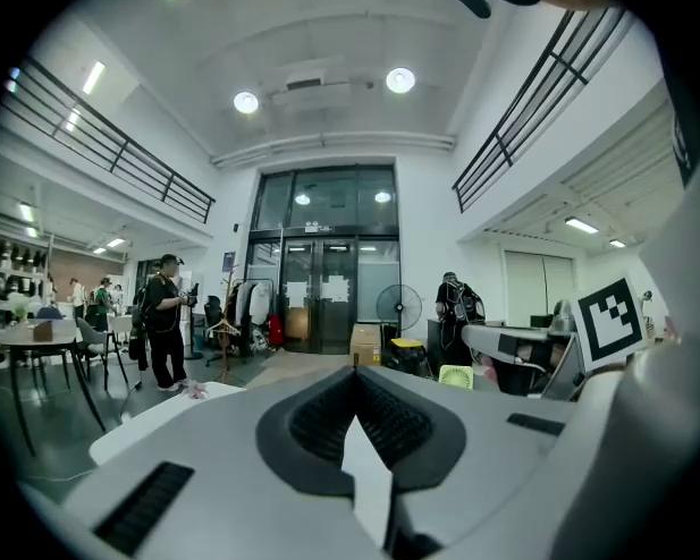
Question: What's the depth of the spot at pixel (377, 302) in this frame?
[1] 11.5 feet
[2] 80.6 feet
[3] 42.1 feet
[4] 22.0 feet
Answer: [1] 11.5 feet

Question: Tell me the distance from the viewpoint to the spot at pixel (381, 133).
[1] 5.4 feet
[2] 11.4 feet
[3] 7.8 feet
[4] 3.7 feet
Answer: [2] 11.4 feet

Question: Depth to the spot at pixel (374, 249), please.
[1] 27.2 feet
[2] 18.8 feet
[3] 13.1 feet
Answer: [3] 13.1 feet

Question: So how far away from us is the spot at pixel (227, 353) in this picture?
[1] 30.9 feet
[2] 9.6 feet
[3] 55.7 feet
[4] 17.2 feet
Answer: [2] 9.6 feet

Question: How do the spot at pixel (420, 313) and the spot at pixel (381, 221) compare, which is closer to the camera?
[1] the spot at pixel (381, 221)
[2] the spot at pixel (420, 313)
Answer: [2] the spot at pixel (420, 313)

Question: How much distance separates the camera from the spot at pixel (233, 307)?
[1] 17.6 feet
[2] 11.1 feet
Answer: [2] 11.1 feet

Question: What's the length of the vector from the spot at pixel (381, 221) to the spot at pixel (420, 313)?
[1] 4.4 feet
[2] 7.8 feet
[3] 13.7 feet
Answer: [2] 7.8 feet

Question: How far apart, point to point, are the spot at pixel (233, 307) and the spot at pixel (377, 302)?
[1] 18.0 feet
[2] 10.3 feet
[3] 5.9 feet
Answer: [2] 10.3 feet

